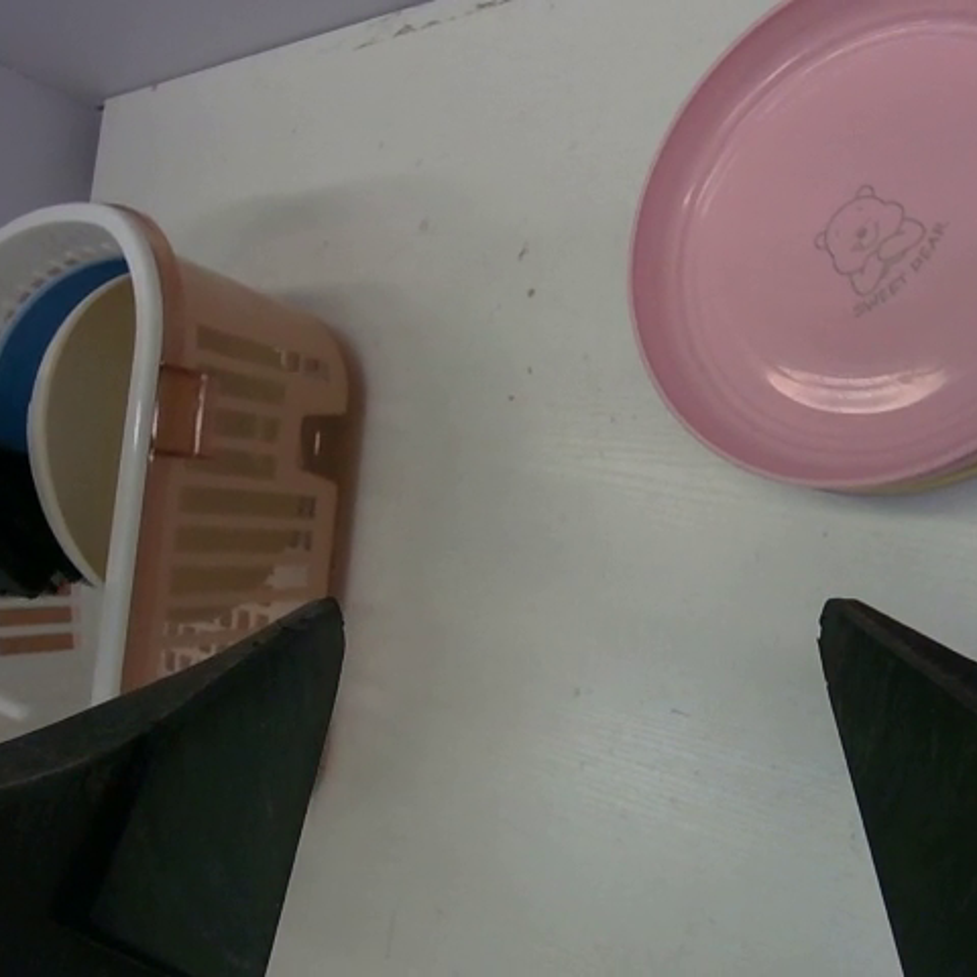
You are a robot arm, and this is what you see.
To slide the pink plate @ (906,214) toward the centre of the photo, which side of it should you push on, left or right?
Right.
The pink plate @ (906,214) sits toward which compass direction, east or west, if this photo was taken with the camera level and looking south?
West.
